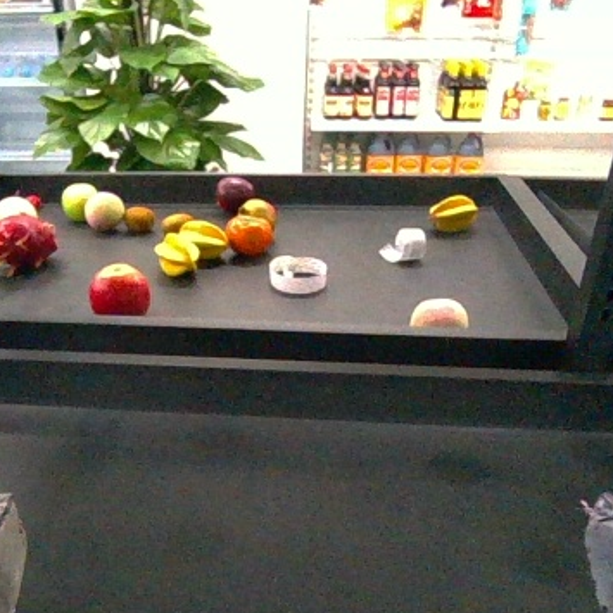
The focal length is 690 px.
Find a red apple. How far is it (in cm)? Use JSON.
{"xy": [120, 287], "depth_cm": 104.2}
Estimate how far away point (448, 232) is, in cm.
133.8
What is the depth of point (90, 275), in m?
1.21
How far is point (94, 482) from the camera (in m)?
0.74
